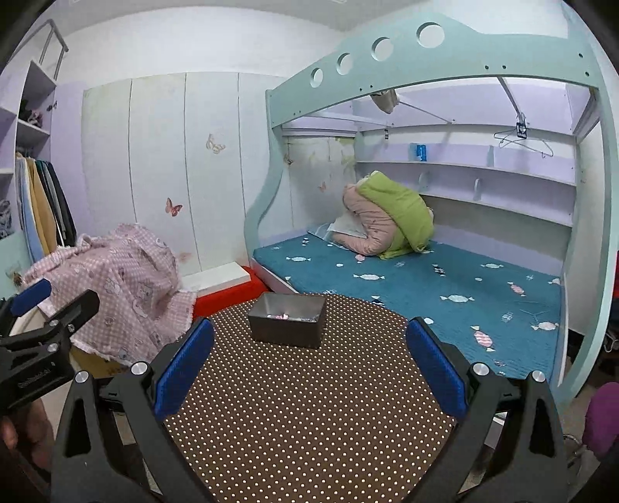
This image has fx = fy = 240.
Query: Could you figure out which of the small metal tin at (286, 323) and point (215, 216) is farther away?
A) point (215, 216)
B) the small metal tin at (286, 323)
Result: A
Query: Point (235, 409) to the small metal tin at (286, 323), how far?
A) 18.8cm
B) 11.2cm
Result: A
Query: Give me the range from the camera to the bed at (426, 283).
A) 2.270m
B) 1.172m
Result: B
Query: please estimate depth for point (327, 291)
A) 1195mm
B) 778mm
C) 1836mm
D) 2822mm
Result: A
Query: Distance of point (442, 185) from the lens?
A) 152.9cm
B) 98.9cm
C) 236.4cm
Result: A
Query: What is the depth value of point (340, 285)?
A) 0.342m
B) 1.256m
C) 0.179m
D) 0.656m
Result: B
